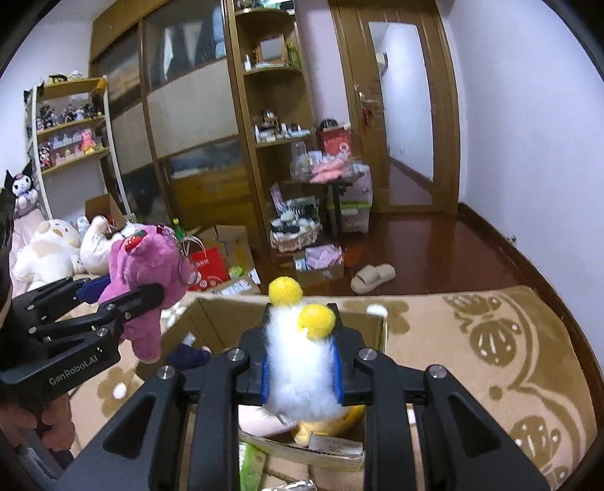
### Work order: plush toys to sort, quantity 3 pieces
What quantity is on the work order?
3 pieces

### Camera-to-slipper at (x=371, y=278) range? No need to be exact. Write numbers in words.
one hundred four centimetres

### For my lab report, what is the width of the slipper at (x=371, y=278)? No need to be exact. Write numbers in words.
twelve centimetres

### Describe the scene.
Black grippers hold a pink plush toy and a fluffy white and yellow item near an open cardboard box on a tan patterned surface. Behind them is a room with a glossy reddish-brown floor, a tall cabinet, shelves of small items and a wooden-framed door. More plush toys sit on the left, and a pair of slippers lies on the floor.

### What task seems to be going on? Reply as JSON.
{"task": "using grippers to move plush toys into or out of a cardboard box"}

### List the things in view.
In view are black grippers, plush toys, an open cardboard box, a patterned blanket or rug, slippers, shelves, a cabinet and a door.

